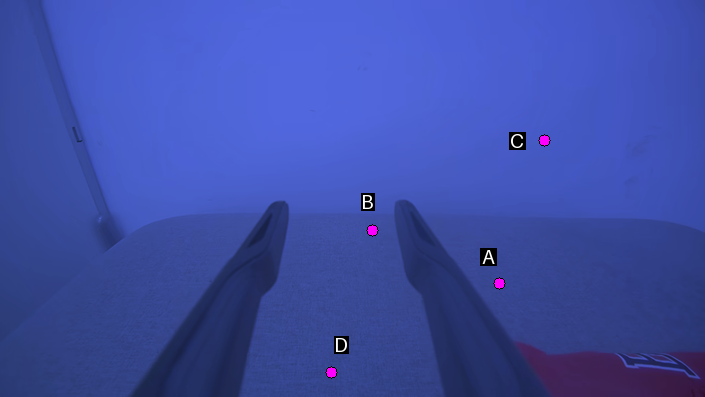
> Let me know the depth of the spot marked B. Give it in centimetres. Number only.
43.8
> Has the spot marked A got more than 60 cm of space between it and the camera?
Nope.
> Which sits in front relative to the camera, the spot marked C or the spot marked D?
spot marked D
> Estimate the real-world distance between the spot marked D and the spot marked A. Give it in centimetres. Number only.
22.3
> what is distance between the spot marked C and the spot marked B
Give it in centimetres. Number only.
52.3
